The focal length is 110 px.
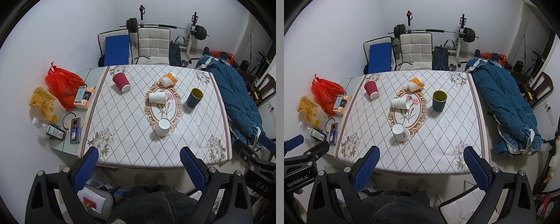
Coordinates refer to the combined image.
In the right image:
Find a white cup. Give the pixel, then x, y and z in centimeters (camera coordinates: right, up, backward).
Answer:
(401, 132), at (-8.5, -6.6, -45.2)

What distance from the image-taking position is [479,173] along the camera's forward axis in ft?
0.24

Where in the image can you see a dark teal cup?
(439, 101)

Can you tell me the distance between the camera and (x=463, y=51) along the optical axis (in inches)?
83.80

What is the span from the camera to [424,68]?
1.26 m

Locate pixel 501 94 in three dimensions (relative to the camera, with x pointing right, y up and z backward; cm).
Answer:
(103.4, 28.5, -106.6)

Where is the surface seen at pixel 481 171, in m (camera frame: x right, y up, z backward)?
(0.053, -0.047, -0.073)

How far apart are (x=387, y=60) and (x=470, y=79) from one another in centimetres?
96.9

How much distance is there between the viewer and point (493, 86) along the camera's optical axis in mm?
1159

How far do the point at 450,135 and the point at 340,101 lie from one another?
29.58 inches

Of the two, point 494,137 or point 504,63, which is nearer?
point 494,137

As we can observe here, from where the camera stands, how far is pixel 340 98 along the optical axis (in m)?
0.59

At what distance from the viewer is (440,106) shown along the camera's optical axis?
539mm

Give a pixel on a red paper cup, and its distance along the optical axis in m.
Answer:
[371,89], 0.615 m

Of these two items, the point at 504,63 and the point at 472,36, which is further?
the point at 504,63

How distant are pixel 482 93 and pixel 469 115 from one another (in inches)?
38.68

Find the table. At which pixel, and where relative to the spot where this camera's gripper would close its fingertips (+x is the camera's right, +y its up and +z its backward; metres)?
[439, 155], offset (0.088, -0.147, -0.354)

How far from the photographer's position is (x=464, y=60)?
2061 mm

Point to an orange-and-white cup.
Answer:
(416, 84)

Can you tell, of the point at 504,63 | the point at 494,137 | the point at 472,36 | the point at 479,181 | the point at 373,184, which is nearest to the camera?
the point at 479,181

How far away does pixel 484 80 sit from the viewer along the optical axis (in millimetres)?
1290

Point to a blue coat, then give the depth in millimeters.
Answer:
(506,106), 943 millimeters

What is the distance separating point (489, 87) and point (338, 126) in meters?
1.68
